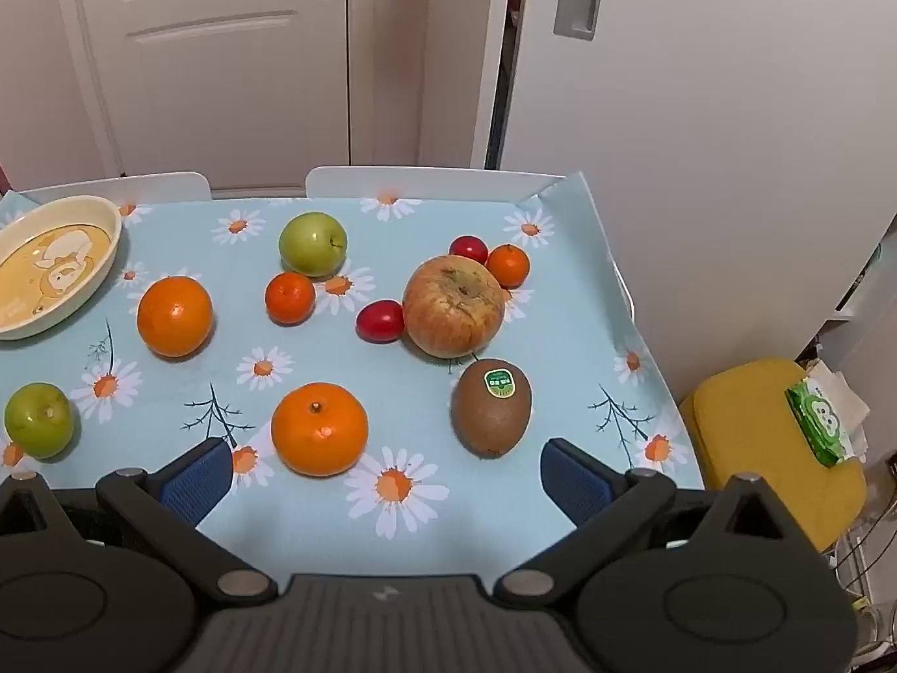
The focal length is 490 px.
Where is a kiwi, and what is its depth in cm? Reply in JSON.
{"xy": [491, 408], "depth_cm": 28.7}
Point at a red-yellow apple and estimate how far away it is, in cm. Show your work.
Pixel: (454, 307)
Endpoints: (428, 355), (475, 261)
Apparent size = √((475 - 428)² + (355 - 261)²) = 105 px
Real size ≈ 7.3 cm
Depth = focal length · real size / apparent size = 490 · 7.3 / 105 = 34.1 cm
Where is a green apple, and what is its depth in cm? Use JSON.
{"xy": [38, 419], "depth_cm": 26.1}
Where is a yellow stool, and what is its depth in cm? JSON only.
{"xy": [767, 448], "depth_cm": 63.8}
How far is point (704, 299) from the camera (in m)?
0.704
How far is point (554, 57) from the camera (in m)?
0.431
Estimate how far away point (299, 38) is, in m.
1.102
